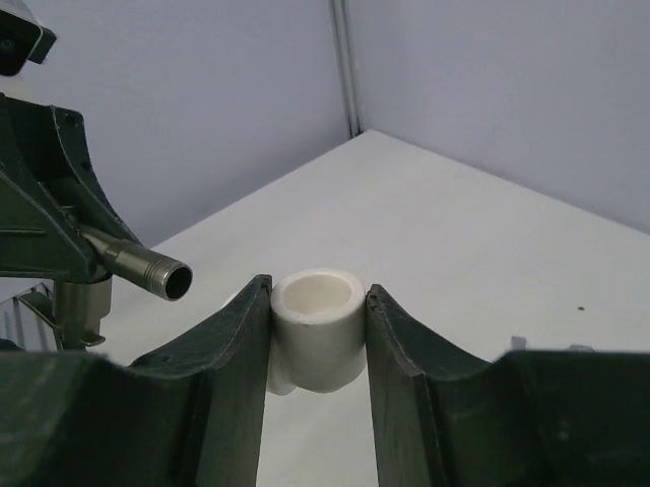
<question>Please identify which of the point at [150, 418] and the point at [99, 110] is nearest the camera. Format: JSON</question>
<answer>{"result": "point at [150, 418]"}</answer>
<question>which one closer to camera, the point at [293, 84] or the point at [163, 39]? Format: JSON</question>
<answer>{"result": "point at [163, 39]"}</answer>
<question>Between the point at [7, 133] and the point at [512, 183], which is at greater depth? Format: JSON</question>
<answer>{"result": "point at [512, 183]"}</answer>
